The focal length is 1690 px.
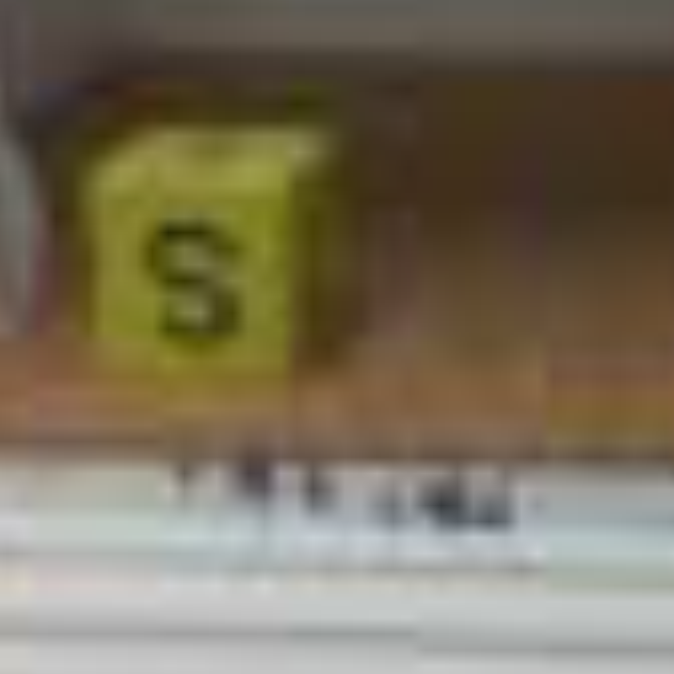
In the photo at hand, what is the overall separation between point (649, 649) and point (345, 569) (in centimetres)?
4.9

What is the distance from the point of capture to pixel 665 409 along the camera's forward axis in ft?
0.90

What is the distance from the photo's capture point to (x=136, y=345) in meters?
0.29

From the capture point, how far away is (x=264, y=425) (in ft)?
0.90

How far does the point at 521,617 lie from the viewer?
0.24 metres

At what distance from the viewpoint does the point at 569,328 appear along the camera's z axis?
310 mm

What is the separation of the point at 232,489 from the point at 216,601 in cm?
2.5

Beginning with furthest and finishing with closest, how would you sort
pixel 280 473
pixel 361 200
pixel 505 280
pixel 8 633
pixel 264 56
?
pixel 264 56, pixel 361 200, pixel 505 280, pixel 280 473, pixel 8 633

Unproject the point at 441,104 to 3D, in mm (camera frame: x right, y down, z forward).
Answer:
(30, -67, 482)

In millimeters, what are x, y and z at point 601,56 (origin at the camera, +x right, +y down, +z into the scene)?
(86, -92, 540)

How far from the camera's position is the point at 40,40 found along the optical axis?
19.22 inches

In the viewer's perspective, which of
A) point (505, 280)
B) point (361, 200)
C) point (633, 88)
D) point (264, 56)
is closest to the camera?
point (505, 280)

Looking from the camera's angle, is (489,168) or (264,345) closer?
(264,345)

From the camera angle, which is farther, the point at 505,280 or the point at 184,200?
the point at 505,280

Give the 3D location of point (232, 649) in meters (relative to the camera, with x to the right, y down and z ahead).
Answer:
(-0.014, 0.043, 0.238)

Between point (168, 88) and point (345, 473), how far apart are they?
0.27 meters

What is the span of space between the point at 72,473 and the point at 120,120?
0.706 ft

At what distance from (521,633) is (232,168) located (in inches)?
3.74

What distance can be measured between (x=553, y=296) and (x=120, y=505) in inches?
3.90

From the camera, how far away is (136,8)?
562mm

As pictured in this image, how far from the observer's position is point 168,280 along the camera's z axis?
11.27 inches

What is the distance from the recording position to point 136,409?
0.28m

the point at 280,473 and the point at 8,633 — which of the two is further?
the point at 280,473
